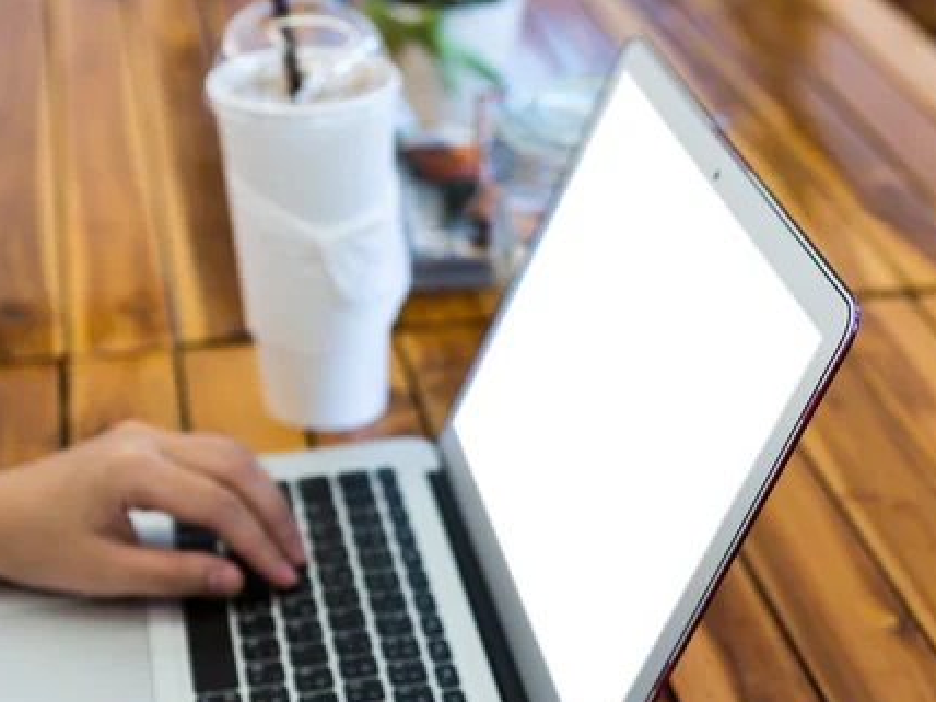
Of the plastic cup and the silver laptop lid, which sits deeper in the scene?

The plastic cup, by depth.

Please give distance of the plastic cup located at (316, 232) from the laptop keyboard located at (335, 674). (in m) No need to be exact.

They're about 0.22 m apart.

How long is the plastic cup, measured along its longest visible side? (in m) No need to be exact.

That's around 0.17 m.

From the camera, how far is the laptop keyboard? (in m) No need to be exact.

Its depth is about 0.88 m.

